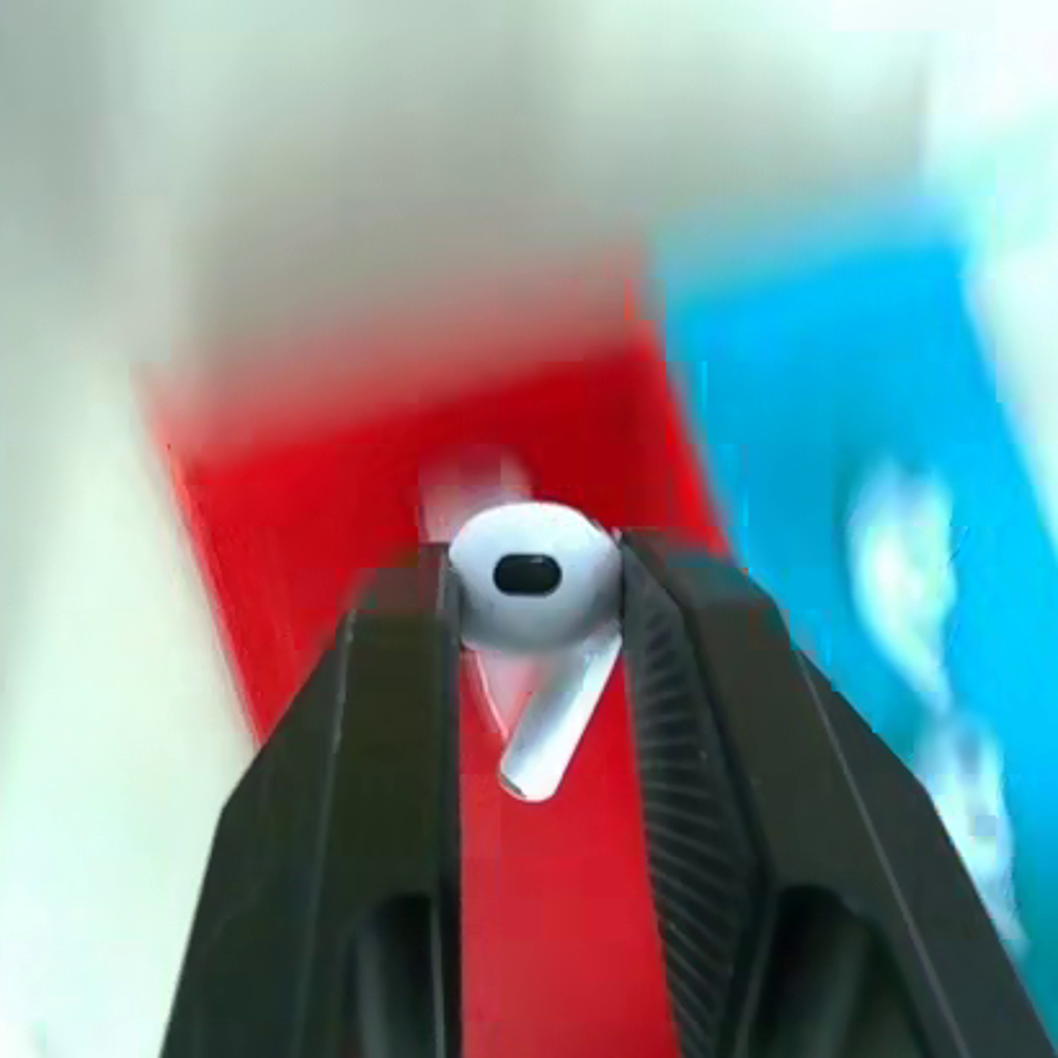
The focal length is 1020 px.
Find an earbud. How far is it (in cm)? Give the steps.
Location: (538, 568)
Opposite edges: (535, 501), (535, 651)
Span in the image = 651 - 501 = 150 px
Actual span ~ 1.5 cm
Depth = focal length * actual span / span in the image = 1020 * 1.5 / 150 = 10.2 cm
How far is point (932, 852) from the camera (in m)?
0.06
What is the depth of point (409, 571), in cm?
9.2
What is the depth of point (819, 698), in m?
0.07
